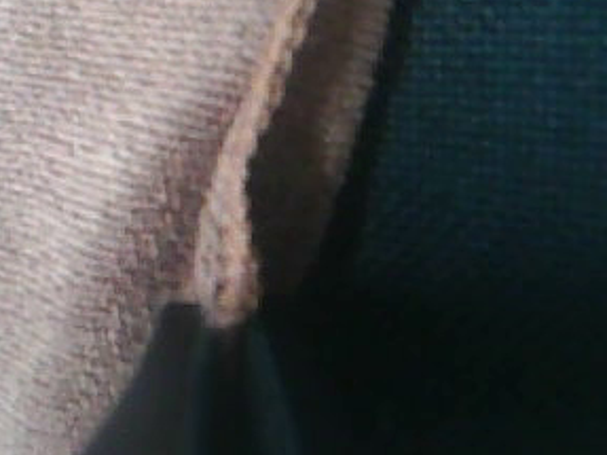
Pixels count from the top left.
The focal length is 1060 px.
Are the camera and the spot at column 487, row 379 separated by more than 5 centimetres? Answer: Yes.
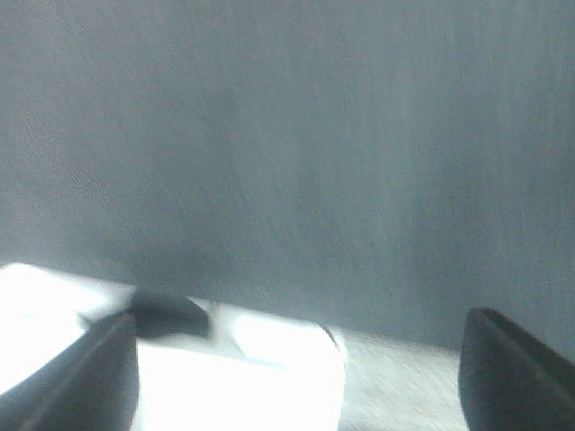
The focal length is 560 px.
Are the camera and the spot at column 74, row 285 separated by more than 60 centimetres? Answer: No.
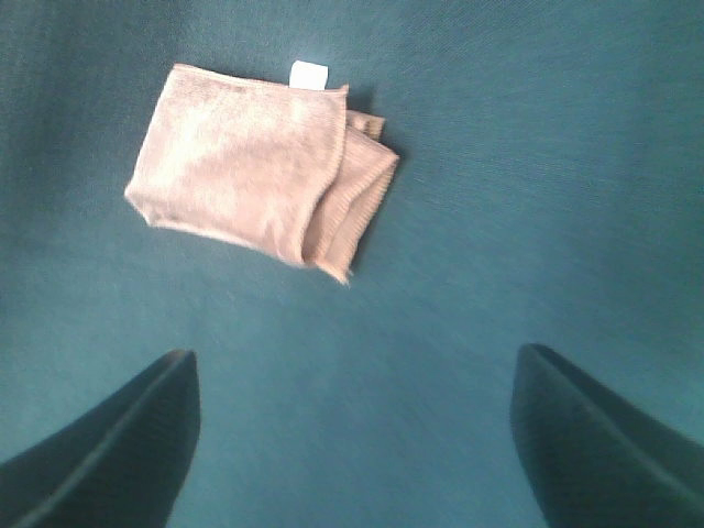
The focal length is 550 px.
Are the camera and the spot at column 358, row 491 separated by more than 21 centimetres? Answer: Yes.
